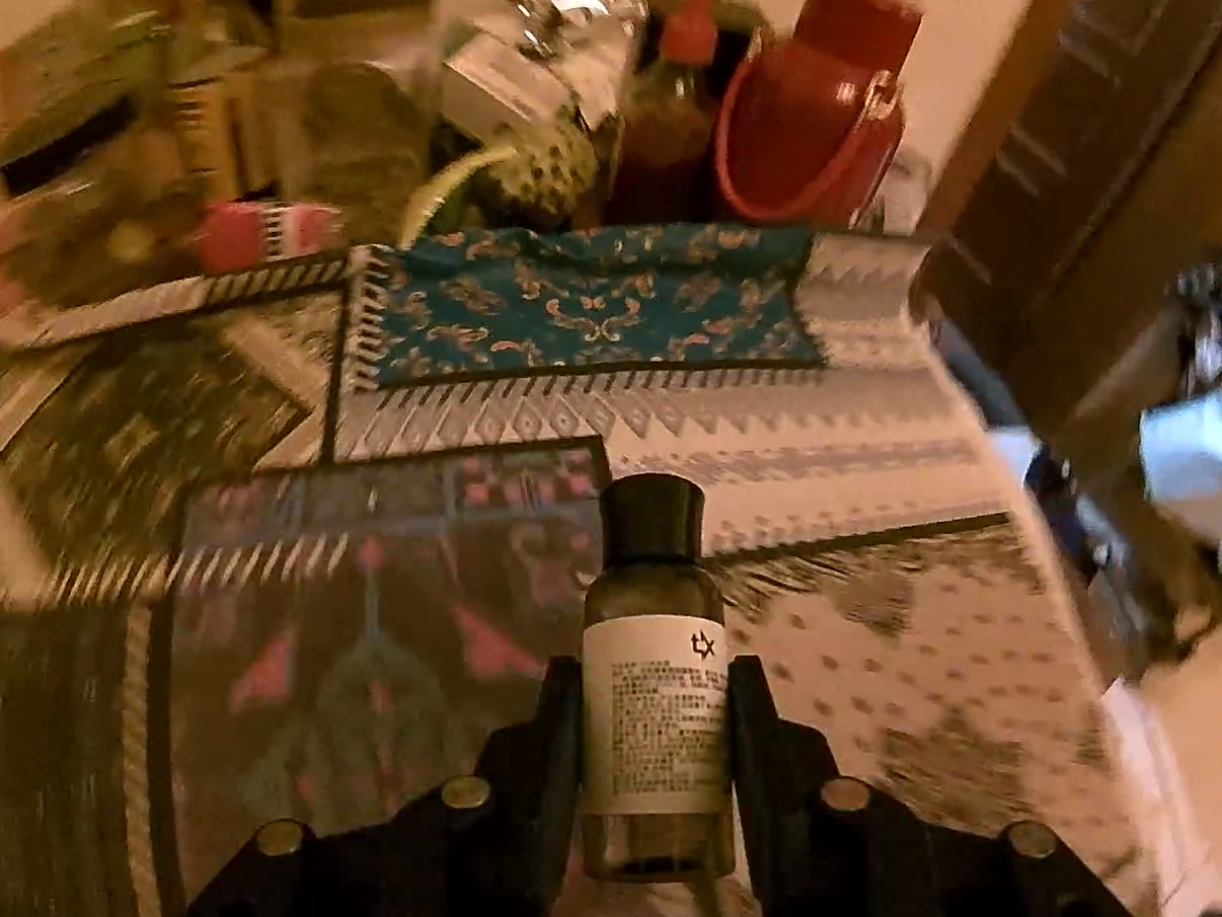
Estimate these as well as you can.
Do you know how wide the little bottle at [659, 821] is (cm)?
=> Approximately 2.5 centimeters.
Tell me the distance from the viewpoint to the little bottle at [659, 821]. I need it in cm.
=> Approximately 9.7 centimeters.
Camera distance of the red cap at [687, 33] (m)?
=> Approximately 0.260 meters.
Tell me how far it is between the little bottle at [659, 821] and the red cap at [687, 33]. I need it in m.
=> Approximately 0.353 meters.
